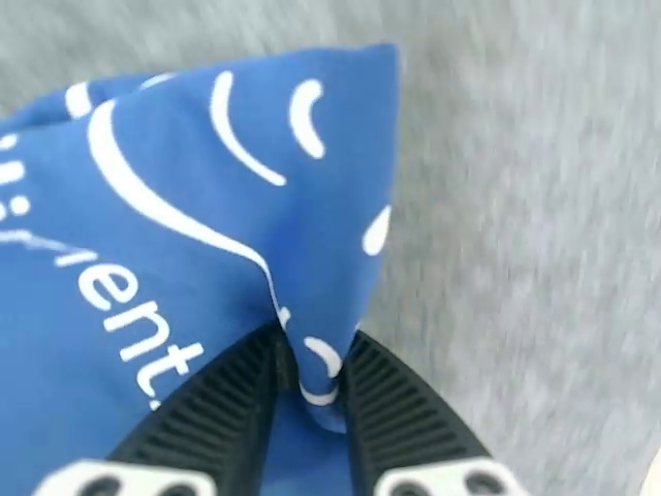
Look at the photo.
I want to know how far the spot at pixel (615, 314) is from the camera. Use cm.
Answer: 25.4 cm
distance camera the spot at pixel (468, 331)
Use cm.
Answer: 21.3 cm
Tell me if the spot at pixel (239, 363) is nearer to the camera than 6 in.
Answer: yes
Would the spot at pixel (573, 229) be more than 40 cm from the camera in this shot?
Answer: no
